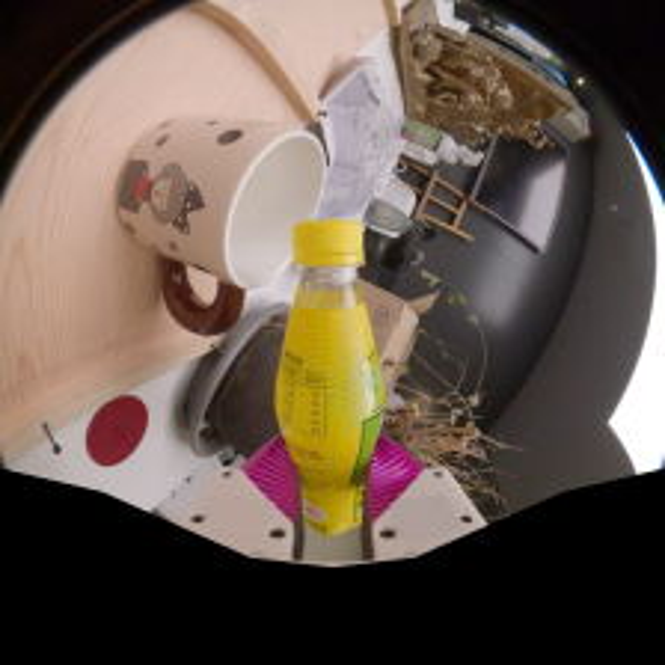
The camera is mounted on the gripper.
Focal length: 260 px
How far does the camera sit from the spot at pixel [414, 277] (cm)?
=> Approx. 225.6 cm.
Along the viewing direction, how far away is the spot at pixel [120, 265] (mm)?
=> Approx. 118 mm.
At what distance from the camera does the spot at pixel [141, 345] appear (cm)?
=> Approx. 16.9 cm.
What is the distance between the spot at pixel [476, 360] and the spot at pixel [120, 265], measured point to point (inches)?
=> Approx. 108.3 in.
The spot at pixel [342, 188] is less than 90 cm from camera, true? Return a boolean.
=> True
